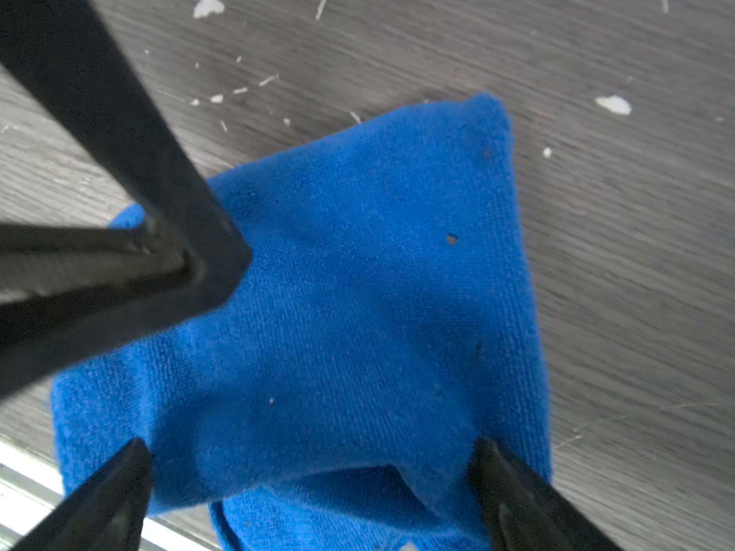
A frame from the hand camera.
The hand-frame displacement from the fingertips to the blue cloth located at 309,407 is 0.005 metres to the left, 0.016 metres up and 0.001 metres forward.
